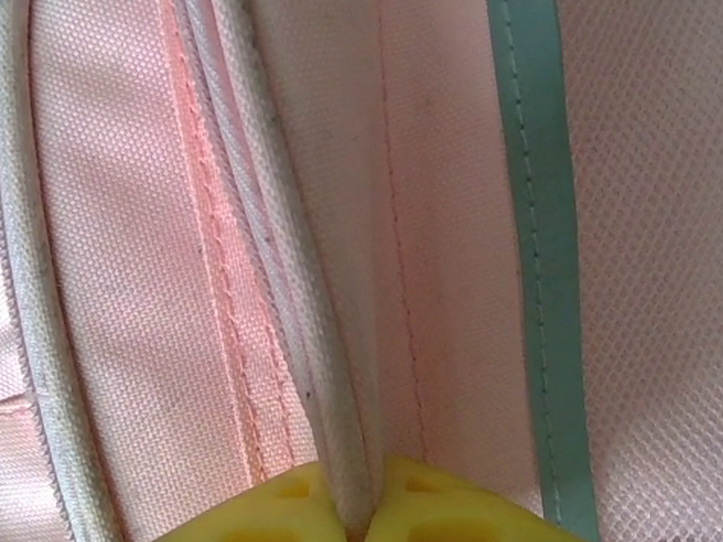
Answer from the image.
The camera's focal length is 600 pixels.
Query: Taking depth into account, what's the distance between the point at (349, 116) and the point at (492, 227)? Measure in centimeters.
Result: roughly 3.1 centimeters
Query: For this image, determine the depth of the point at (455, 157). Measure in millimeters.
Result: 98 millimeters from the camera.
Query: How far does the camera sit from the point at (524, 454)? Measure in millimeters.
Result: 101 millimeters, roughly.
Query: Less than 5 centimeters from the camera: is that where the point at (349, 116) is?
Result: No
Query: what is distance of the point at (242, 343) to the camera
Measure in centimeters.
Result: I'd say 9.6 centimeters.
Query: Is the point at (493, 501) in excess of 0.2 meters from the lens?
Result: No
